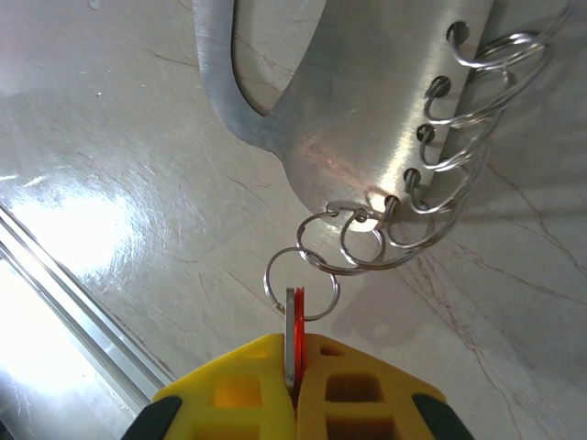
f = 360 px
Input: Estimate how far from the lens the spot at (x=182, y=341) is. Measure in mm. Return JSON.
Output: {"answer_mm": 178}
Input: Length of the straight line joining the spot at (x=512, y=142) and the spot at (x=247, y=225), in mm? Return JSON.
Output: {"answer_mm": 82}
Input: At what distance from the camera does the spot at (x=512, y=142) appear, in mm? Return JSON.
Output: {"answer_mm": 75}
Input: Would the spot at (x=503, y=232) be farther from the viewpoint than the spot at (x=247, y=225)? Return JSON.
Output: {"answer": false}
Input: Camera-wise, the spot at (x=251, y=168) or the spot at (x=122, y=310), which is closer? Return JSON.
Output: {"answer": "spot at (x=251, y=168)"}
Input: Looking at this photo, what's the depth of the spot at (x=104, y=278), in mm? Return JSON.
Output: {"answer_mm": 203}
